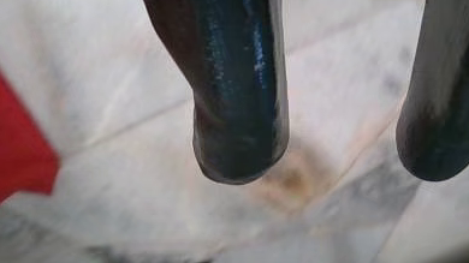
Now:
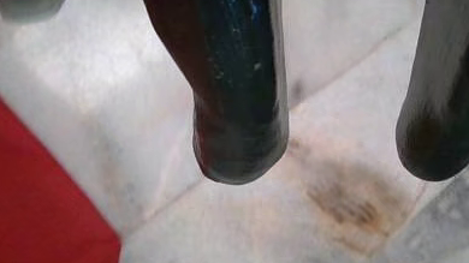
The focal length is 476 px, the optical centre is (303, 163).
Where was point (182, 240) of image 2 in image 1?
[118, 171]
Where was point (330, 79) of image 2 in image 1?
hidden
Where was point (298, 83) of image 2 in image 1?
hidden
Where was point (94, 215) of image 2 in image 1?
[37, 135]
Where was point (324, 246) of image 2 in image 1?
[248, 199]
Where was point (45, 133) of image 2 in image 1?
out of view
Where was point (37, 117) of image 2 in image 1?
out of view
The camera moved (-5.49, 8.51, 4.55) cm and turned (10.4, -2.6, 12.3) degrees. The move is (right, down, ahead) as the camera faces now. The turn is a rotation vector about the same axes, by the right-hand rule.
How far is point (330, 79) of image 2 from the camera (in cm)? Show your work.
Same point in image 1: hidden, so can't triangulate
Depth by eye ≈ 61.8 cm
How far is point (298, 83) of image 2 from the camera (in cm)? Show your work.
Same point in image 1: hidden, so can't triangulate
Depth by eye ≈ 61.0 cm
